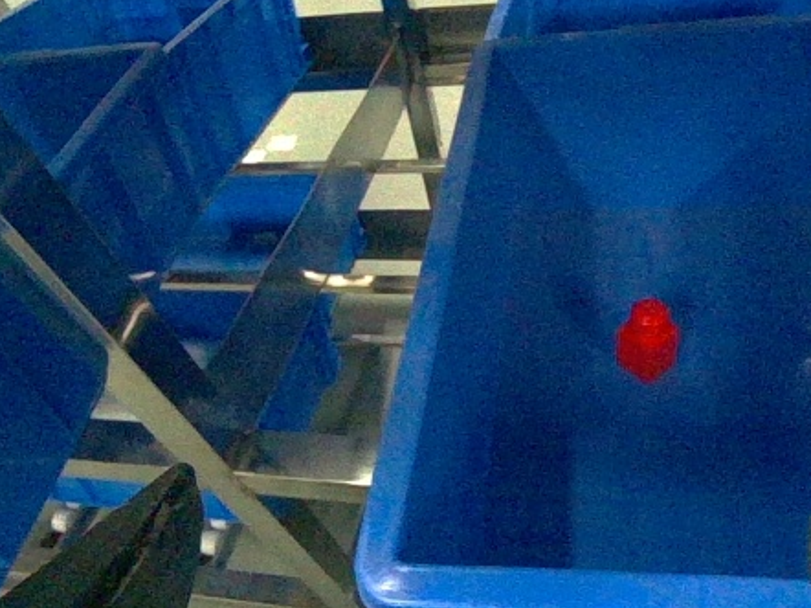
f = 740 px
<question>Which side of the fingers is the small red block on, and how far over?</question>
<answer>Right: 0.130 meters.</answer>
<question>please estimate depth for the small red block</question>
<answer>0.514 meters.</answer>
